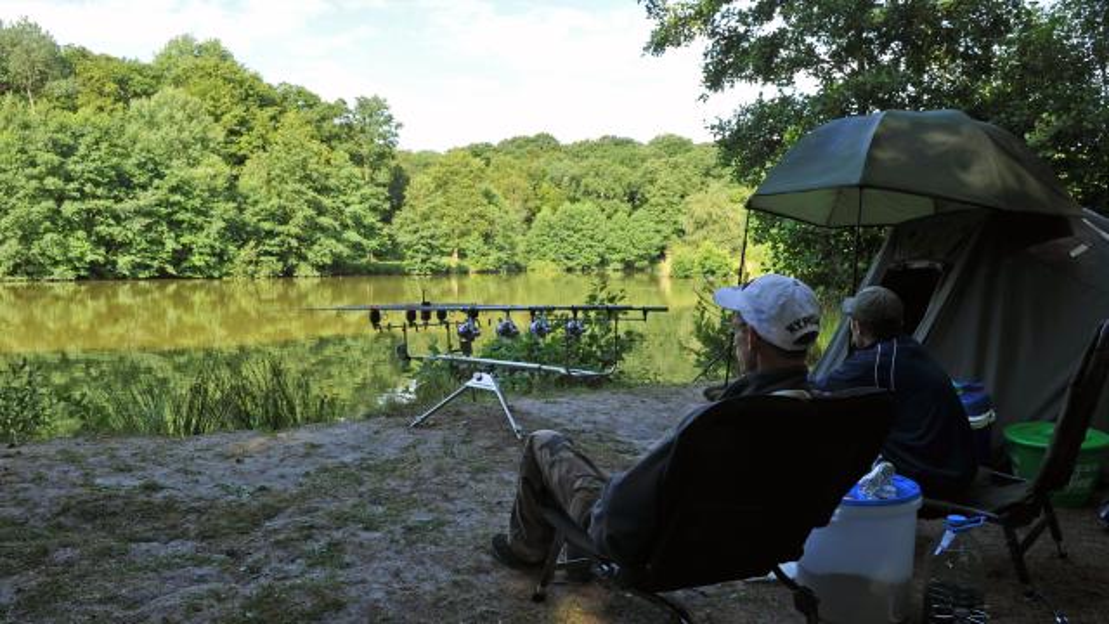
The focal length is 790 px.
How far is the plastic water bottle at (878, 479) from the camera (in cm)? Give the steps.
Edges: (877, 461), (877, 499)
True span ≈ 12.8 cm
Span in the image = 499 - 461 = 38 px
Distance from the camera = focal length × true span / span in the image = 790 × 12.8 / 38 = 266.1 cm
